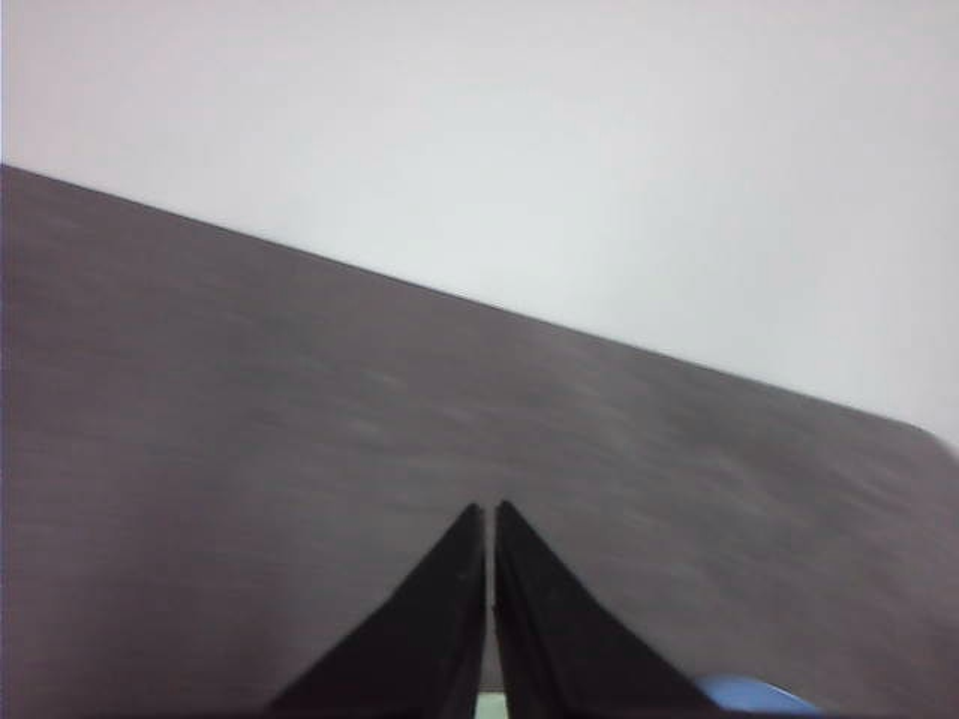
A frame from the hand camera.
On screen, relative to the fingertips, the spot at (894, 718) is lower.
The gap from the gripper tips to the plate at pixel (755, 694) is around 44 cm.
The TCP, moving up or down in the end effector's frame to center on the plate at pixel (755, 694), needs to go 31 cm down.
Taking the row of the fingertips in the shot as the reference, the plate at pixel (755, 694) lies below it.
